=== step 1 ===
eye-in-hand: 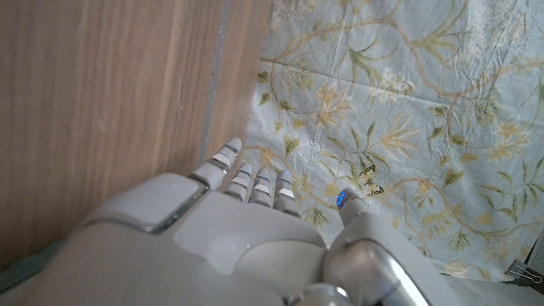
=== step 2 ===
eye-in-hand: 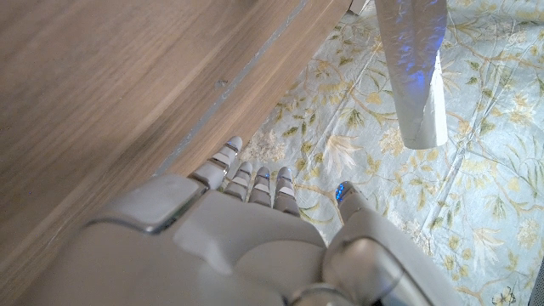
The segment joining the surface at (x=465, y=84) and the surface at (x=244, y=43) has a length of 65.5 centimetres.
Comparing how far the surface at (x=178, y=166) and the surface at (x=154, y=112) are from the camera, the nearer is the surface at (x=154, y=112).
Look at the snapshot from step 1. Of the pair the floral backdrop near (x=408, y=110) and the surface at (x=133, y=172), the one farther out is the floral backdrop near (x=408, y=110).
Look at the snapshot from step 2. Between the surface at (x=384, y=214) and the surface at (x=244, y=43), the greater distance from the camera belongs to the surface at (x=384, y=214).
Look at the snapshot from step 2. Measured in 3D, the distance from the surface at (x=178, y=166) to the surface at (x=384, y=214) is 48.1 centimetres.
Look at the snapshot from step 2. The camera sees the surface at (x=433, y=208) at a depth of 48.5 centimetres.
